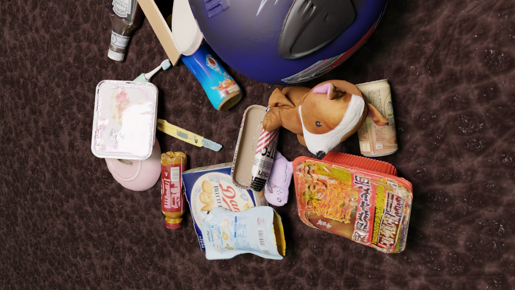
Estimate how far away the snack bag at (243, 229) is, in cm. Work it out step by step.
Edge pixels: (201, 233), (283, 232)
True size ≈ 16.2 cm
Size in the image = √((283 − 201)² + (233 − 232)²) = 82 px
Focal length ≈ 370 px
Distance = focal length × true size / size in the image = 370 × 16.2 / 82 = 73.1 cm
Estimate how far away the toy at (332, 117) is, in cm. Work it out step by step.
Edge pixels: (262, 129), (379, 111)
True size ≈ 18.2 cm
Size in the image = √((379 − 262)² + (129 − 111)²) = 118 px
Distance = focal length × true size / size in the image = 370 × 18.2 / 118 = 57.1 cm
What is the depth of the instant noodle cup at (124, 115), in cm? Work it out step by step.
Edge pixels: (125, 80), (125, 160)
True size ≈ 18.0 cm
Size in the image = 160 − 80 = 80 px
Distance = focal length × true size / size in the image = 370 × 18.0 / 80 = 83.2 cm
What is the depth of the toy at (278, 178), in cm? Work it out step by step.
Edge pixels: (281, 153), (272, 204)
True size ≈ 9.9 cm
Size in the image = √((281 − 272)² + (204 − 153)²) = 52 px
Distance = focal length × true size / size in the image = 370 × 9.9 / 52 = 70.4 cm
